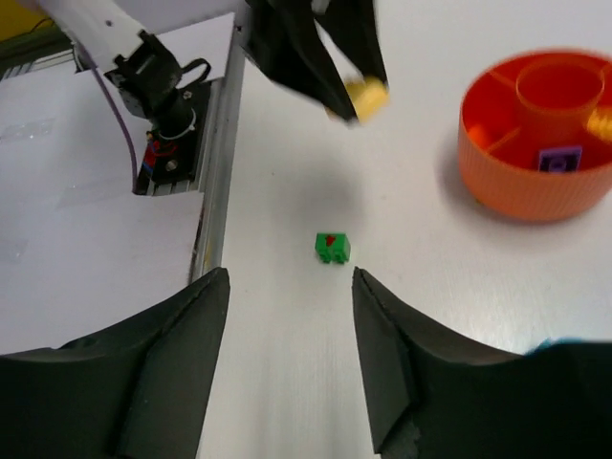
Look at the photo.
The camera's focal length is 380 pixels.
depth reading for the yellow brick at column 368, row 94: 293 millimeters
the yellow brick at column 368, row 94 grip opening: 31 millimeters
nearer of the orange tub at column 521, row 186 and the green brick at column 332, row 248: the orange tub
